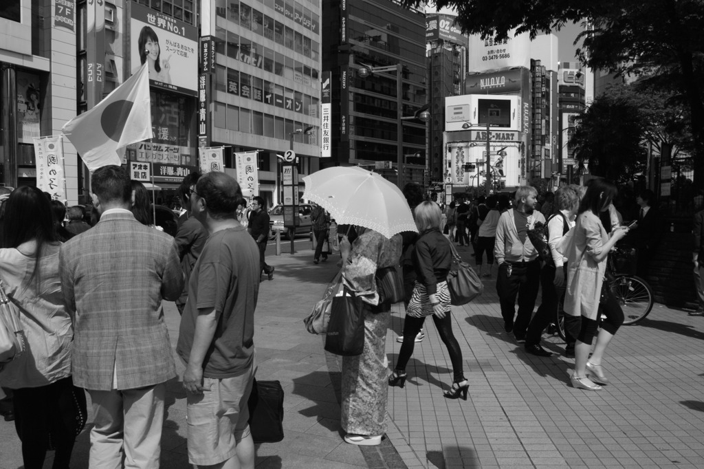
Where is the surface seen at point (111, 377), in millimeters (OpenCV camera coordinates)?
(-1122, 666, 2777)

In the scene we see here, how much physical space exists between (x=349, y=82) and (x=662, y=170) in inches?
2416

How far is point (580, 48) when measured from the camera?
12680 millimetres

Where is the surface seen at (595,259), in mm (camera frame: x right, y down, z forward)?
(2208, 228, 5406)

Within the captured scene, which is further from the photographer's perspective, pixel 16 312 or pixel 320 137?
pixel 320 137

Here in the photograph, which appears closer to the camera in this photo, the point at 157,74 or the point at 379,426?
the point at 379,426

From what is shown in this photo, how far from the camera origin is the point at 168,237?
3.00 m

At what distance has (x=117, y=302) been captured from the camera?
2809 millimetres

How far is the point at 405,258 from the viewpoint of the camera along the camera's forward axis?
23.0 ft

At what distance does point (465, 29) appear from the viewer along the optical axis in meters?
11.4

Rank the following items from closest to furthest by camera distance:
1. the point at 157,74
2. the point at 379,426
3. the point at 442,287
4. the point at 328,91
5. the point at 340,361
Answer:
the point at 379,426, the point at 442,287, the point at 340,361, the point at 157,74, the point at 328,91

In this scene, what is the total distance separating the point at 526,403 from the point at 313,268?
35.1 ft

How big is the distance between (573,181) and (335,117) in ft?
128

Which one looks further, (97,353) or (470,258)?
(470,258)

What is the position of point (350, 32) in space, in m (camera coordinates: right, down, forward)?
(-0.12, -24.06, 70.94)

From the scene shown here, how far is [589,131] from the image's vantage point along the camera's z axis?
71.8 ft

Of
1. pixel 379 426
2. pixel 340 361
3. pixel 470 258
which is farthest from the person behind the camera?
pixel 470 258

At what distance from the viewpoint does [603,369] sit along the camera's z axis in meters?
6.08

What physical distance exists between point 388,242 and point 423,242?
3.12 feet

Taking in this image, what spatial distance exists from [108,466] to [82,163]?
3486 centimetres

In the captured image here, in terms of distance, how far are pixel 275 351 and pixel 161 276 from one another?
420 cm

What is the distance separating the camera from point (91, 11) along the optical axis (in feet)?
109

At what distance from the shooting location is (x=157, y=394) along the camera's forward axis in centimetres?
295
